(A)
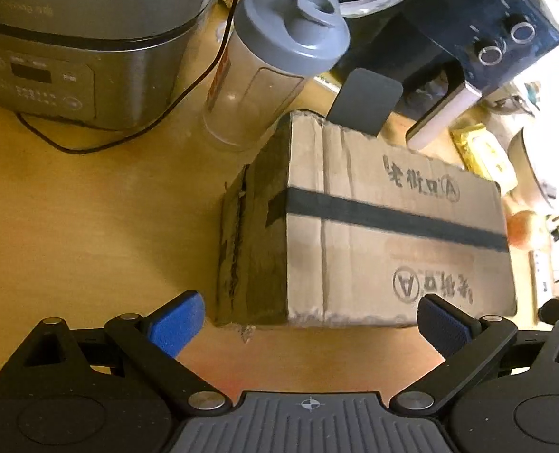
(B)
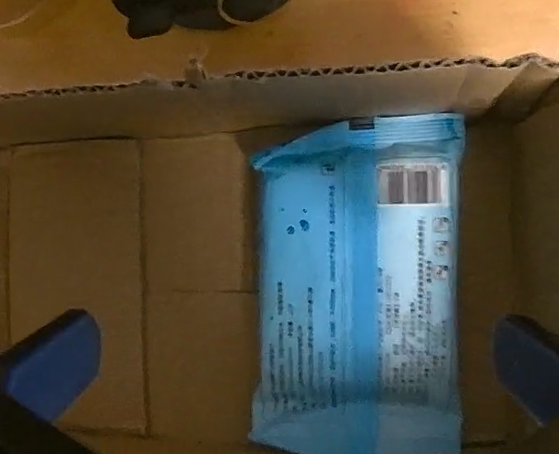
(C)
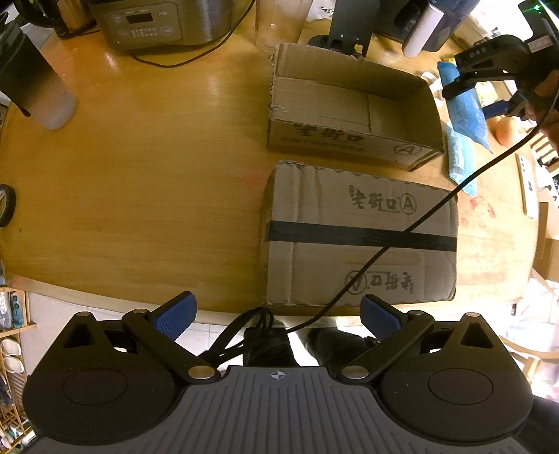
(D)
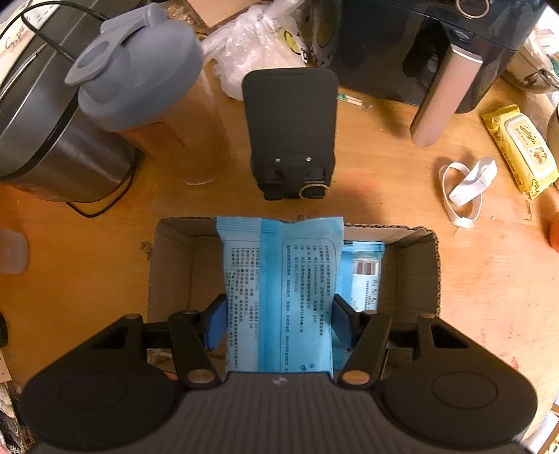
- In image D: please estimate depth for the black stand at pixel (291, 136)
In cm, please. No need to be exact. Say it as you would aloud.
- Nineteen centimetres
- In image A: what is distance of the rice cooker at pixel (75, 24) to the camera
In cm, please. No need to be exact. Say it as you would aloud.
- Sixteen centimetres
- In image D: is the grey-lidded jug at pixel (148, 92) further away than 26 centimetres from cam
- Nope
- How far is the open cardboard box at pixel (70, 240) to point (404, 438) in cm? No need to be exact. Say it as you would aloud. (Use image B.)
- Sixteen centimetres
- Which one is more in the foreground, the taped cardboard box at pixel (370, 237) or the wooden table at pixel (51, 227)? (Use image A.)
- The taped cardboard box
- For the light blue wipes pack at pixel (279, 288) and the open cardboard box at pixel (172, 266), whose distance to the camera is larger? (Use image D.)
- The open cardboard box
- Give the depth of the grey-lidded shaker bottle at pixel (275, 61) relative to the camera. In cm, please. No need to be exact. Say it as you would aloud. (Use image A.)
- Twenty-three centimetres
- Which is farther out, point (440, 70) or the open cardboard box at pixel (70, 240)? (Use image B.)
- The open cardboard box at pixel (70, 240)
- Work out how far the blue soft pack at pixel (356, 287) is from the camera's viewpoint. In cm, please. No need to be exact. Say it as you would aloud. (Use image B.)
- Twenty-one centimetres
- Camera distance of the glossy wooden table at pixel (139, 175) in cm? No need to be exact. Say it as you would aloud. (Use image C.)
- Twenty-nine centimetres
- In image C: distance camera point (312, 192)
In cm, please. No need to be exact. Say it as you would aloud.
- Twenty-three centimetres
